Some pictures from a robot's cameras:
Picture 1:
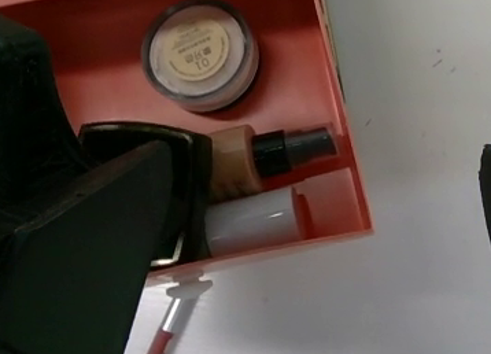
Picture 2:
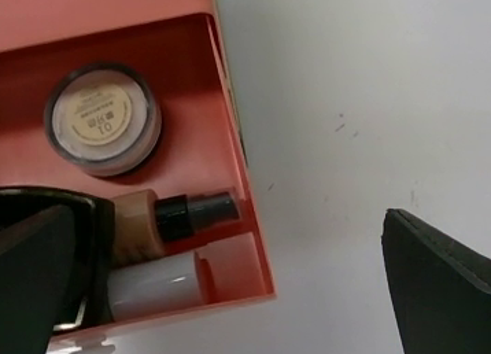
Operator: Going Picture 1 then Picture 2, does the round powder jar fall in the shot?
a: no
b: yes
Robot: b
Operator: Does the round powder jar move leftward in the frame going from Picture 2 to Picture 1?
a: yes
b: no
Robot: b
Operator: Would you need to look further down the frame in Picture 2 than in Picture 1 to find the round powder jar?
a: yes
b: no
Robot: a
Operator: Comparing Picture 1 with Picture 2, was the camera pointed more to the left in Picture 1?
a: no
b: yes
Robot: b
